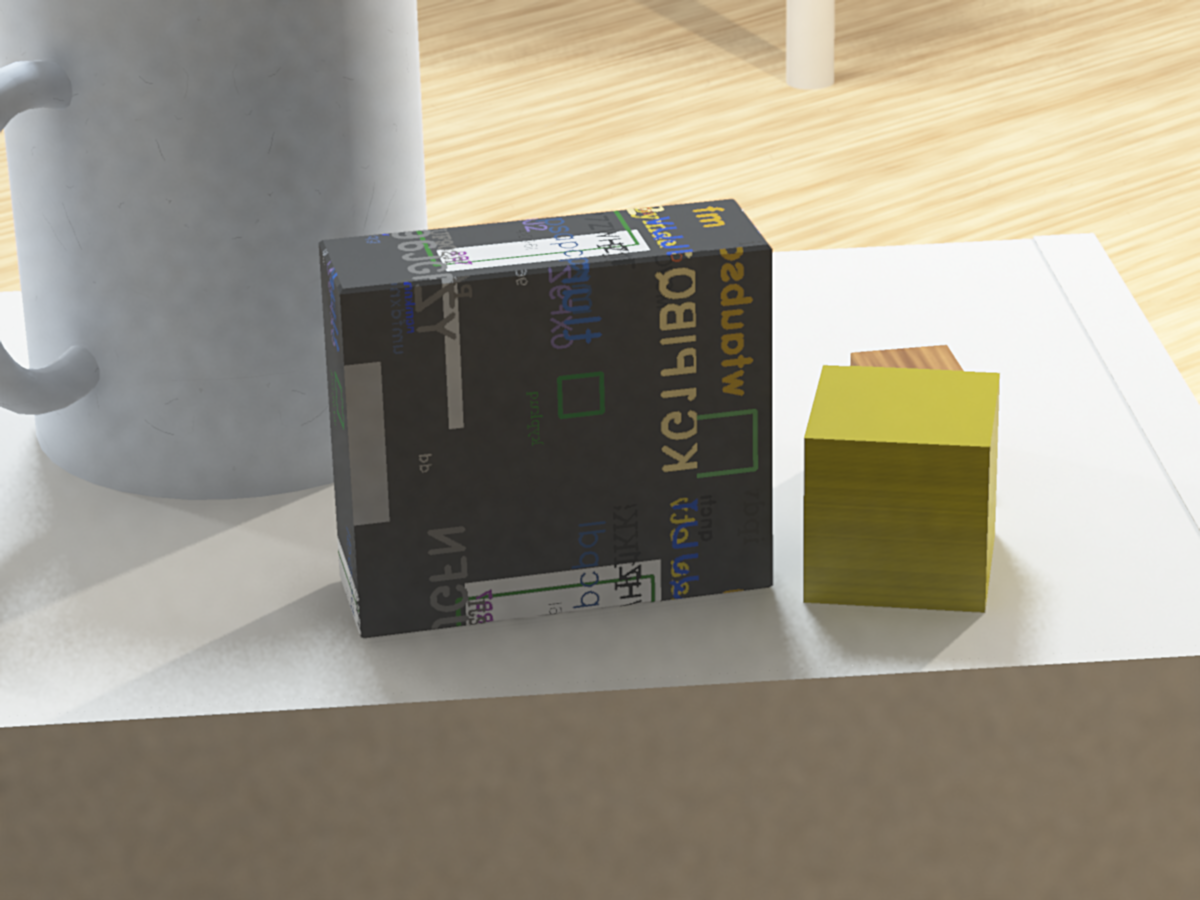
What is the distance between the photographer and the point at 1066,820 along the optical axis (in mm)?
644

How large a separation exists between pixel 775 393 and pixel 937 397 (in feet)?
0.323

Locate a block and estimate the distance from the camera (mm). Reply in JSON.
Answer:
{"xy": [900, 488], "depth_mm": 640}

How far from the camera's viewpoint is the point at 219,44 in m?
0.662

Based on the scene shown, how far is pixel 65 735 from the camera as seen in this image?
617 millimetres

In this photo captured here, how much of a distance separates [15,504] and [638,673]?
158 mm

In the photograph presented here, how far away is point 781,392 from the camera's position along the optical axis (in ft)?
2.460

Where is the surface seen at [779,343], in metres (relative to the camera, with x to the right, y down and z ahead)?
(0.043, -0.026, 0.776)

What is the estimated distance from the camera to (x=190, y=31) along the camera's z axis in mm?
660

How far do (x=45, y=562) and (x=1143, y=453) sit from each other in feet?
0.790

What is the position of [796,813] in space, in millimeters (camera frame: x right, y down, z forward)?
(39, 72, 638)

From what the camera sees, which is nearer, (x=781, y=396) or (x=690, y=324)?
(x=690, y=324)

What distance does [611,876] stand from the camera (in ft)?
2.102

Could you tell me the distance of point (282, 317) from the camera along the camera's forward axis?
0.690 m

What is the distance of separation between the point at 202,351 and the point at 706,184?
1087mm

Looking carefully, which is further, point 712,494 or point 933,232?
point 933,232

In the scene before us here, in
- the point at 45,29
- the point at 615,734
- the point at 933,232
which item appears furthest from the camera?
the point at 933,232

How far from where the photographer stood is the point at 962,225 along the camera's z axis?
169.5cm
